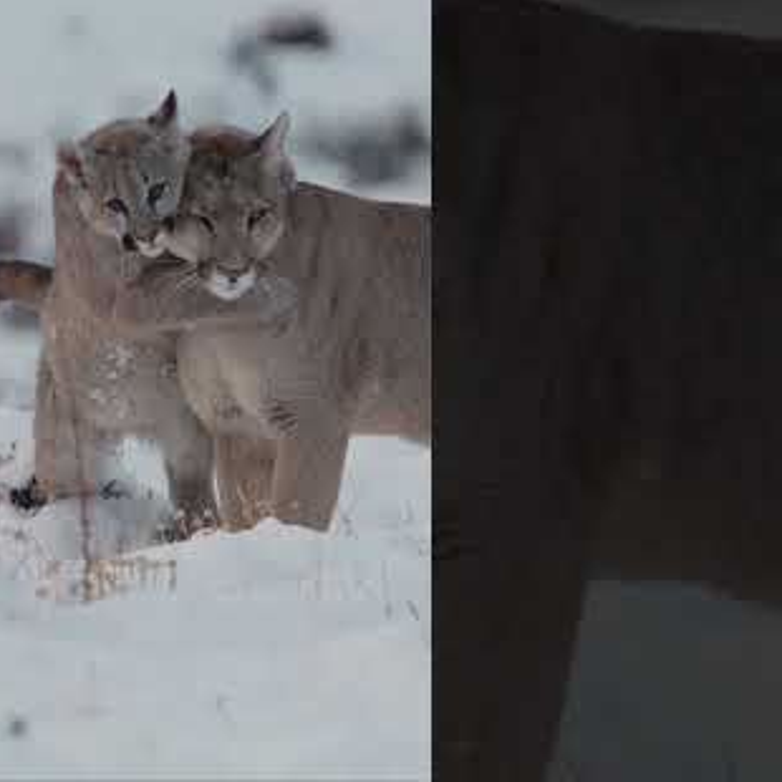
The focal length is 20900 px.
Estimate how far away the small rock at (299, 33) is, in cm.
3006.0
